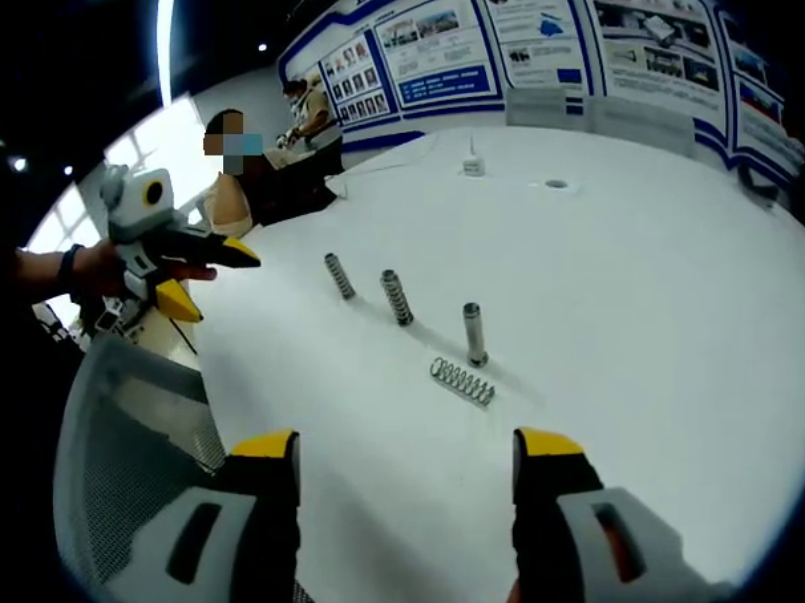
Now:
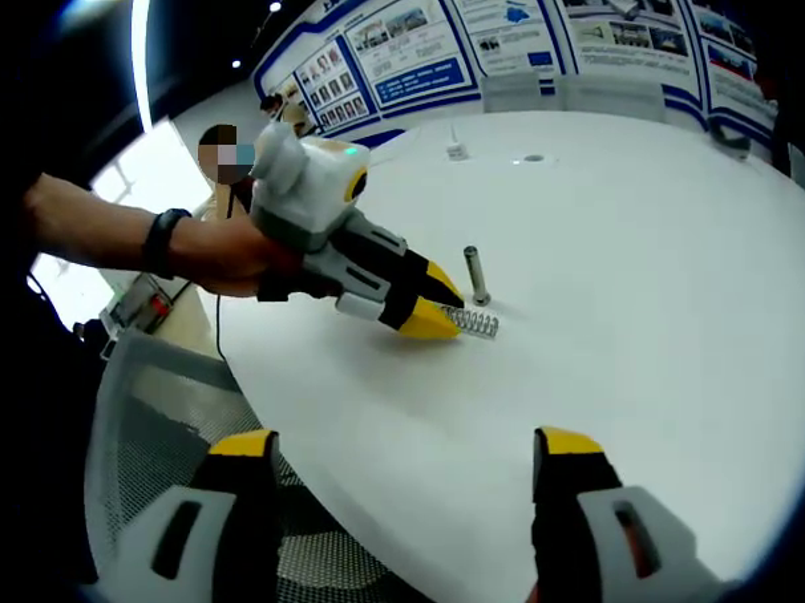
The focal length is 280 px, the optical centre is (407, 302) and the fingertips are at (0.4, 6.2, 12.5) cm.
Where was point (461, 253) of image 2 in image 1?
[461, 308]
